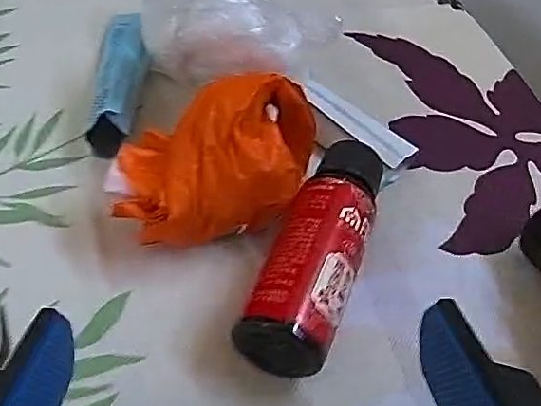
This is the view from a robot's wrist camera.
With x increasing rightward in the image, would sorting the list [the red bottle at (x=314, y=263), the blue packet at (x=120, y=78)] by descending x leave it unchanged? yes
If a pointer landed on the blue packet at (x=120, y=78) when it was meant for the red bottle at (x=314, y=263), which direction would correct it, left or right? right
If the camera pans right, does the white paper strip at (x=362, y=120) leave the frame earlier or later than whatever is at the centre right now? later
